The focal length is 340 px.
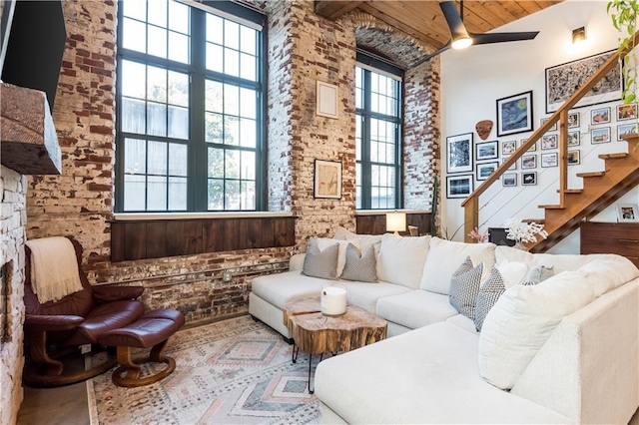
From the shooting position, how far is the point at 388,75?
6.25m

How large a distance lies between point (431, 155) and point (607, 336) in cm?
500

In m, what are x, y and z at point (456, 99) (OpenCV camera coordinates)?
(2.48, -2.04, 6.05)

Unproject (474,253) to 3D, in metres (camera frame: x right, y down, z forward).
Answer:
(1.31, 0.35, 2.84)

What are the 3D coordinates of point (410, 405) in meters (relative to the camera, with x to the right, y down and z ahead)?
(0.36, 0.77, 1.33)

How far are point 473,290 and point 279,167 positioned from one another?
118 inches

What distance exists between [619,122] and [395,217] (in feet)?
9.88

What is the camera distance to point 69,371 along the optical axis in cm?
250

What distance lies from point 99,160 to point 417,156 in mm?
5111

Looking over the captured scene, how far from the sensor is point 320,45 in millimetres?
4719

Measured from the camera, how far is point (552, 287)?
1509 mm

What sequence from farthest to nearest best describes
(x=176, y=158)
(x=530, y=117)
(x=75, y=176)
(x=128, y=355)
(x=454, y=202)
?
(x=454, y=202) > (x=530, y=117) > (x=176, y=158) > (x=75, y=176) > (x=128, y=355)

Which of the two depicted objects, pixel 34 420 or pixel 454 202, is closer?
pixel 34 420

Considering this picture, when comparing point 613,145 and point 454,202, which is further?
point 454,202

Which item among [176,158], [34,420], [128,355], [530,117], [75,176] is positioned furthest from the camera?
[530,117]

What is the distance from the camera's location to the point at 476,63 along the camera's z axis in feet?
18.9

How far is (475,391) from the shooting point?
1421 mm

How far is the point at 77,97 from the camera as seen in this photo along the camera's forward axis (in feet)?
10.0

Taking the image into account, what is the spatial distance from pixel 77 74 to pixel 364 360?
3444 millimetres

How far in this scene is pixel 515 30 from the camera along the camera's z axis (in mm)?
5371

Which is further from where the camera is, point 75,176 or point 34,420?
point 75,176

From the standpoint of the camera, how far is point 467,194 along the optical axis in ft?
19.3

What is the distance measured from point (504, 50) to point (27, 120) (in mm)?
6238
